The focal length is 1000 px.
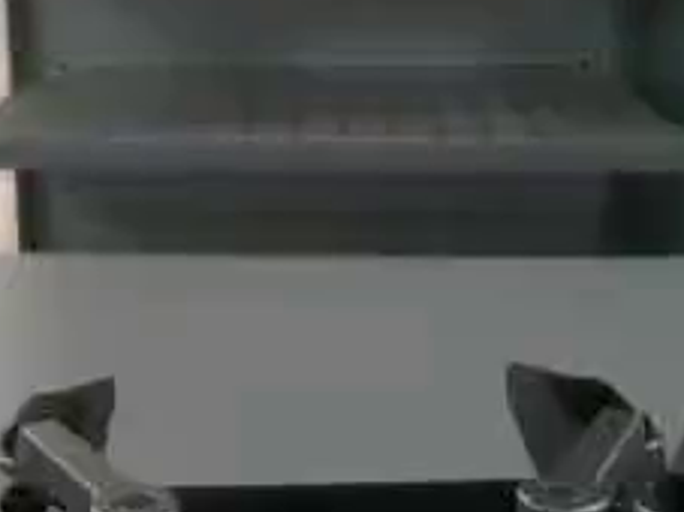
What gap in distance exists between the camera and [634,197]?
4.959 feet

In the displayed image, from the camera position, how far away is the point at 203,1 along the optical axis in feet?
4.832

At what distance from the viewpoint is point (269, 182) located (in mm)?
1548

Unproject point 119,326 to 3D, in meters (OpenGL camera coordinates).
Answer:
(-0.122, -0.038, -0.541)

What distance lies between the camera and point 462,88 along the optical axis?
139.0 centimetres

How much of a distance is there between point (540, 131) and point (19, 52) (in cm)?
80.8

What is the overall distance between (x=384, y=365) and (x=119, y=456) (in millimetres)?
143

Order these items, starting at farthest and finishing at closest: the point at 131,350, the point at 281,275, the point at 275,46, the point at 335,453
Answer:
the point at 275,46, the point at 281,275, the point at 131,350, the point at 335,453

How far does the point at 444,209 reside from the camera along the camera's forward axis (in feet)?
5.125

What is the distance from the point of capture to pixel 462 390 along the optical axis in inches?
18.95

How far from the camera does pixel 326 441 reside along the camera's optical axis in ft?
1.438

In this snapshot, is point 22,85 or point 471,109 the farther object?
point 22,85

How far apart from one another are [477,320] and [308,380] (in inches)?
4.53

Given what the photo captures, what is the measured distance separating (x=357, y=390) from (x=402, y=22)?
3.576ft

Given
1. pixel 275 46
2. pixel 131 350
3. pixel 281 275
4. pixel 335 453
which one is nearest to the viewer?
pixel 335 453

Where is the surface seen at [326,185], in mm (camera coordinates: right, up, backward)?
(-25, 111, -1548)

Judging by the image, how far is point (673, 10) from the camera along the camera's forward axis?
1371 mm

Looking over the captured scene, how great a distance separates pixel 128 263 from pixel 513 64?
1009 mm

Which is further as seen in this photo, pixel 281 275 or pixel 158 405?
pixel 281 275

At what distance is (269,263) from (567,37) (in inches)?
39.33

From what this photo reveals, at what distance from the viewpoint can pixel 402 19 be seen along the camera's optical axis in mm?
1482

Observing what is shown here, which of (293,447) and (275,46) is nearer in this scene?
(293,447)

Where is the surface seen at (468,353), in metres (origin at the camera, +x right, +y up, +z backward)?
(0.063, -0.049, -0.515)
